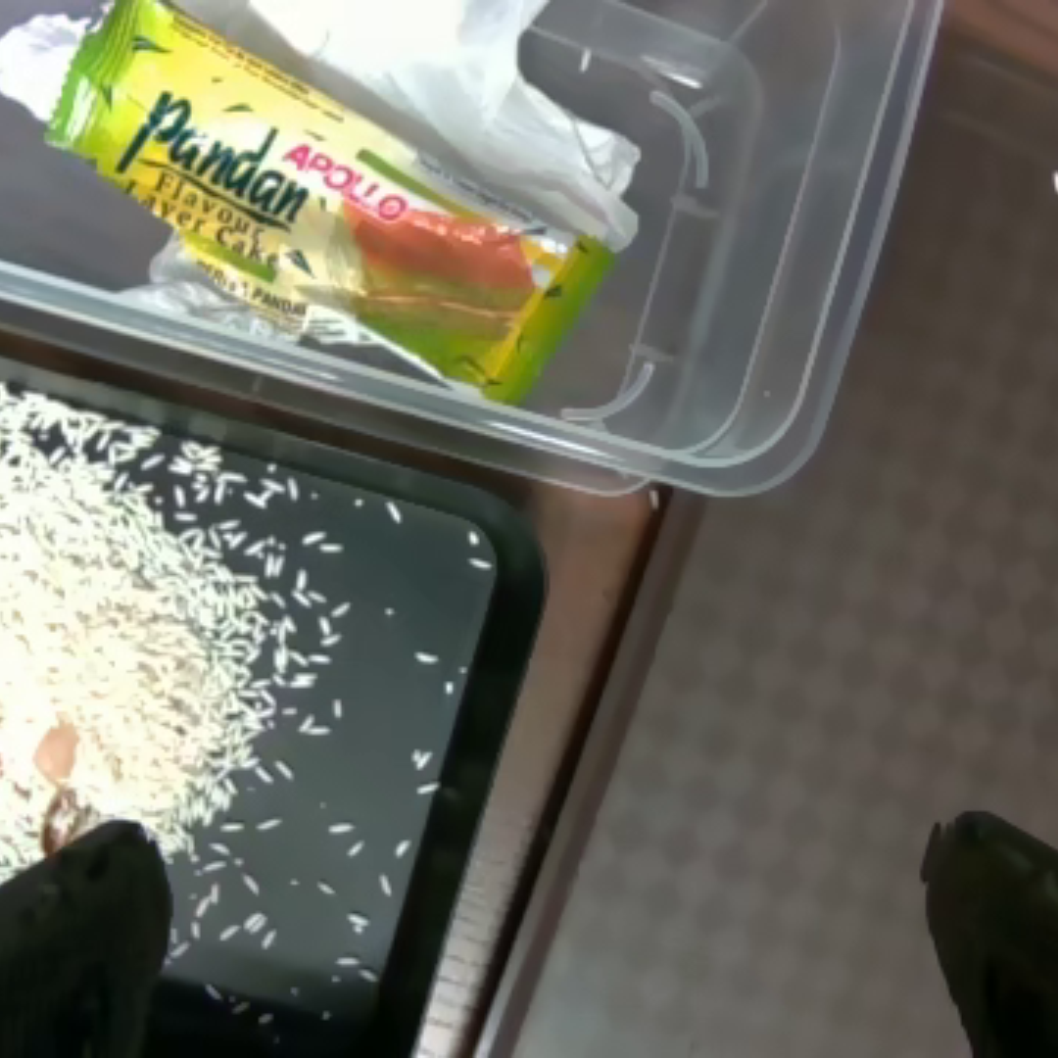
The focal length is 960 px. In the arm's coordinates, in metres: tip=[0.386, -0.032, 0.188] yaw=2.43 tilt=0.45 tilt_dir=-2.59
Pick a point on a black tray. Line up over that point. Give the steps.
Black tray: at (439, 624)
Spot straight below the gripper: (444, 625)
Gap right in the picture ≈ -0.001 m
Gap up in the picture ≈ 0.001 m
Picture right, in the arm's axes = (cos(yaw), sin(yaw)) = (cos(2.43), sin(2.43)) = (-0.757, 0.653)
Picture up, in the arm's axes = (-sin(yaw), cos(yaw)) = (-0.653, -0.757)
Move = gap right × picture right + gap up × picture up = -0.001 × (-0.757, 0.653) + 0.001 × (-0.653, -0.757) = (0.000, -0.001) m
New position = tip + move = (0.386, -0.032) + (0.000, -0.001) = (0.386, -0.033) m
Distance to move = √(0.000² + (-0.001)²) = 0.001 m
Already lined up (within 0.02 m)? 0.001 < 0.02, so yes
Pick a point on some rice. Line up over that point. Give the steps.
Rice: at (7, 648)
Spot straight below the gripper: (444, 625)
Gap right in the picture ≈ -0.125 m
Gap up in the picture ≈ -0.005 m
Picture right, in the arm's axes = (cos(yaw), sin(yaw)) = (cos(2.43), sin(2.43)) = (-0.757, 0.653)
Picture up, in the arm's axes = (-sin(yaw), cos(yaw)) = (-0.653, -0.757)
Move = gap right × picture right + gap up × picture up = -0.125 × (-0.757, 0.653) + (-0.005) × (-0.653, -0.757) = (0.098, -0.078) m
New position = tip + move = (0.386, -0.032) + (0.098, -0.078) = (0.484, -0.110) m
Distance to move = √(0.098² + (-0.078)²) = 0.125 m
Already lined up (within 0.02 m)? 0.125 ≥ 0.02, so no
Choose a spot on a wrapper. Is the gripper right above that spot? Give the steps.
Wrapper: at (330, 207)
Spot straight below the gripper: (444, 625)
Gap right in the picture ≈ -0.031 m
Gap up in the picture ≈ 0.114 m
Picture right, in the arm's axes = (cos(yaw), sin(yaw)) = (cos(2.43), sin(2.43)) = (-0.757, 0.653)
Picture up, in the arm's axes = (-sin(yaw), cos(yaw)) = (-0.653, -0.757)
Move = gap right × picture right + gap up × picture up = -0.031 × (-0.757, 0.653) + 0.114 × (-0.653, -0.757) = (-0.051, -0.107) m
New position = tip + move = (0.386, -0.032) + (-0.051, -0.107) = (0.335, -0.139) m
Distance to move = √((-0.051)² + (-0.107)²) = 0.119 m
Lined up (within 0.02 m)? 0.119 ≥ 0.02, so no
